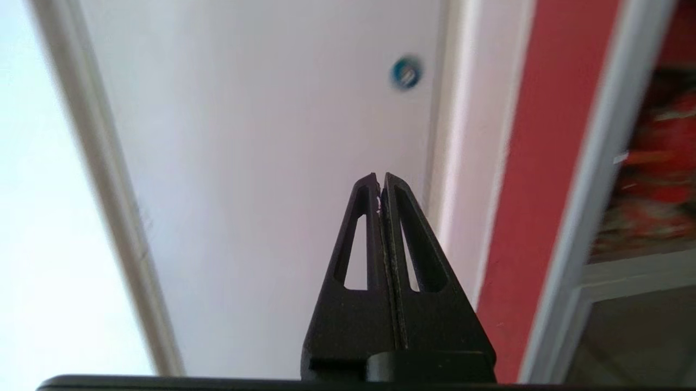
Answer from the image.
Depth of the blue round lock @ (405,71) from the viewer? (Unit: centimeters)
57.7

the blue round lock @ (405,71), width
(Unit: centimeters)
5.4

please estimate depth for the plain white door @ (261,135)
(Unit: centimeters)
57.1

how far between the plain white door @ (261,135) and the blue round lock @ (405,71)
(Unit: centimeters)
25.6

